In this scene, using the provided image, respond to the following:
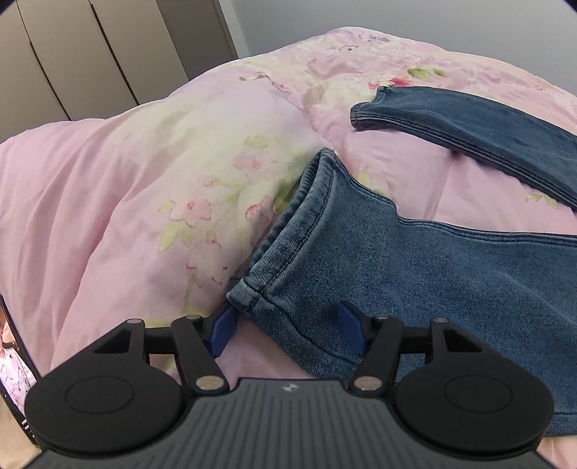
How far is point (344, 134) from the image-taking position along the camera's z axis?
378mm

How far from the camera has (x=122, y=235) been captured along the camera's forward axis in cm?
14.5

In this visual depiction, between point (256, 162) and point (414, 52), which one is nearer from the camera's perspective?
point (256, 162)

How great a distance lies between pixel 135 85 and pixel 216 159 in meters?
1.724

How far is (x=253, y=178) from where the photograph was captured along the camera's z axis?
0.162 meters

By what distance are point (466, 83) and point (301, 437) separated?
66.8 cm

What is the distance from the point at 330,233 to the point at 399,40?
94.6 cm

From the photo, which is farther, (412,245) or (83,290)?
(412,245)

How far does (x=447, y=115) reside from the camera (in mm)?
324

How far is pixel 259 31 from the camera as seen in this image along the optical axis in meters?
2.119

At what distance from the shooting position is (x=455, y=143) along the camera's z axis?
0.289m

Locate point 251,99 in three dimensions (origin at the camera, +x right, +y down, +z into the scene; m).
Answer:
(-0.040, -0.150, 0.255)

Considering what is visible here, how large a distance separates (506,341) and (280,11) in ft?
9.053

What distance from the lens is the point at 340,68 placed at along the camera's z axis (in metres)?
0.557

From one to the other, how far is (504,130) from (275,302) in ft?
1.442

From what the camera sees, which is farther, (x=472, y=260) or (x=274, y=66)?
(x=274, y=66)

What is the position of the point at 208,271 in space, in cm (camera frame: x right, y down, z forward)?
(-4.2, 1.6, 13.3)

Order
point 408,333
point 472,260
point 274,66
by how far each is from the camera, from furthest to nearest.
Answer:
point 274,66, point 472,260, point 408,333

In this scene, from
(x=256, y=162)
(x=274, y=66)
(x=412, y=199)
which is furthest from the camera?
(x=274, y=66)

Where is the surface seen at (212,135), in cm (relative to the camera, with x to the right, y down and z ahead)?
(-5.8, -7.9, 18.4)

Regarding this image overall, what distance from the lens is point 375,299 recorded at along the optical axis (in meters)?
0.172

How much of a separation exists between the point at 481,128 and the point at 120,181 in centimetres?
45.2

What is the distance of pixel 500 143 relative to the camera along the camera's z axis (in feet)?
0.902
